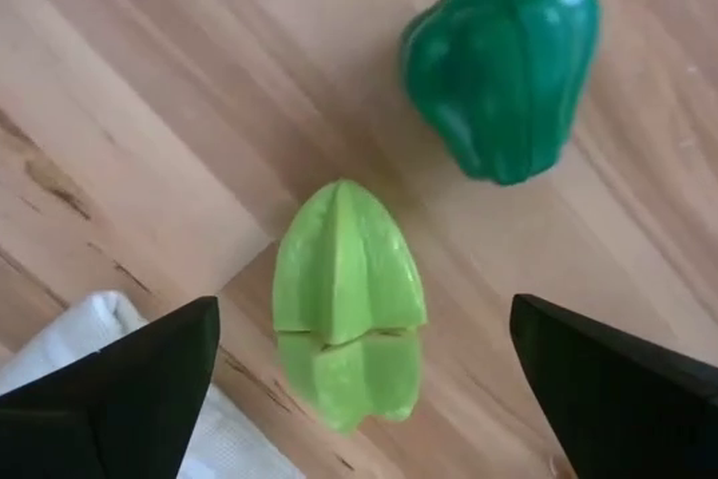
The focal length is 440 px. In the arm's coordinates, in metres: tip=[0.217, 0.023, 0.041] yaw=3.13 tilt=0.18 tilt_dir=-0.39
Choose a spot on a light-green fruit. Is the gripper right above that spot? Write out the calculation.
Light-green fruit: pixel (348, 305)
Spot straight below the gripper: (377, 280)
Error right in the image ≈ -0.008 m
Error up in the image ≈ -0.007 m
Image right, in the arm's axes = (cos(yaw), sin(yaw)) = (cos(3.13), sin(3.13)) = (-1.000, 0.012)
Image up, in the arm's axes = (-sin(yaw), cos(yaw)) = (-0.012, -1.000)
Move = error right × image right + error up × image up = -0.008 × (-1.000, 0.012) + (-0.007) × (-0.012, -1.000) = (0.008, 0.007) m
Goal = tip + move = (0.217, 0.023) + (0.008, 0.007) = (0.225, 0.030) m
Distance to move = √(0.008² + 0.007²) = 0.011 m
Lined up (within 0.02 m)? 0.011 < 0.02, so yes
